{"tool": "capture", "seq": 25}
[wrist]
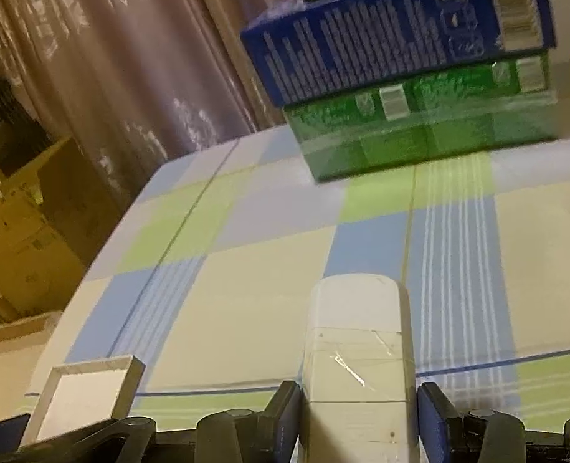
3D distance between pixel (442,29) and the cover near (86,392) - 0.380 m
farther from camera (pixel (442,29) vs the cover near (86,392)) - Pixel (442,29)
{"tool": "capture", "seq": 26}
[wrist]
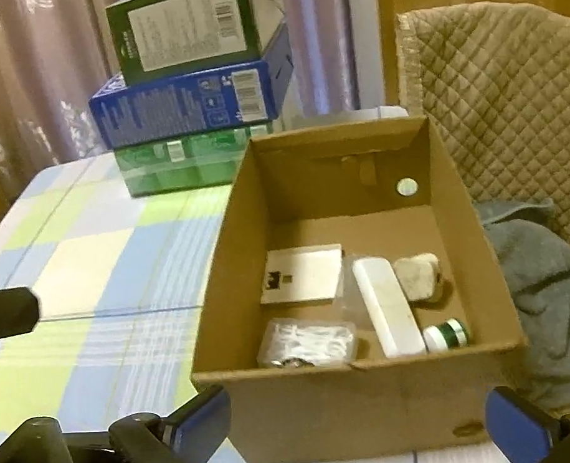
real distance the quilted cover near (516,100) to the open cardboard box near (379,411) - 0.665 m
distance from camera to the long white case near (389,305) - 0.416 m
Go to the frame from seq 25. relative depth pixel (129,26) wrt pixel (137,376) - 1.226 m
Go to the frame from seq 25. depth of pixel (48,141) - 1.793 m
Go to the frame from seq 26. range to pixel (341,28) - 1.503 m
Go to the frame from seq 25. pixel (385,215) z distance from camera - 0.415 m
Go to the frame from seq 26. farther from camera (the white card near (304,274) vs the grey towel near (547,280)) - The grey towel
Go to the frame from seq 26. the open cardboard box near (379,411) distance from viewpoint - 0.291 m
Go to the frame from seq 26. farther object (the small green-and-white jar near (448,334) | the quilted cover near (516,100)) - The quilted cover
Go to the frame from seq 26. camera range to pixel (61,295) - 0.596 m
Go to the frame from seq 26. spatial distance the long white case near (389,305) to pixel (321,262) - 0.129 m
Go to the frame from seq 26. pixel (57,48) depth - 1.557 m
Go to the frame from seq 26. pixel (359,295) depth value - 0.449 m
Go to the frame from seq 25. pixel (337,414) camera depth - 0.127 m
